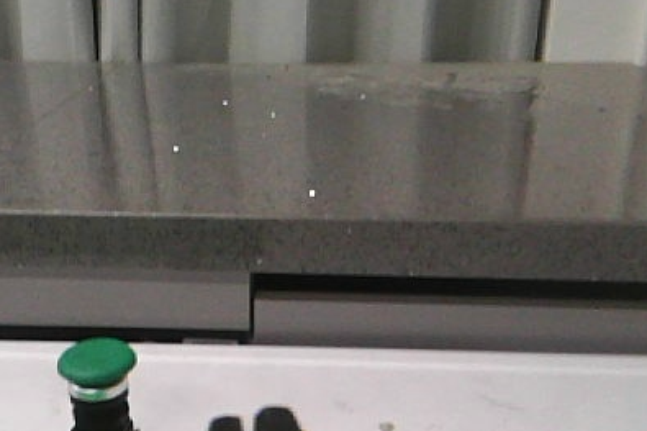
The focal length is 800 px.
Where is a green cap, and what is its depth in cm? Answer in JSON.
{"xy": [97, 362], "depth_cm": 39.2}
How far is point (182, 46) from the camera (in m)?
0.99
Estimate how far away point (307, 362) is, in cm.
54.1
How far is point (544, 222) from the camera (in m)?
0.51
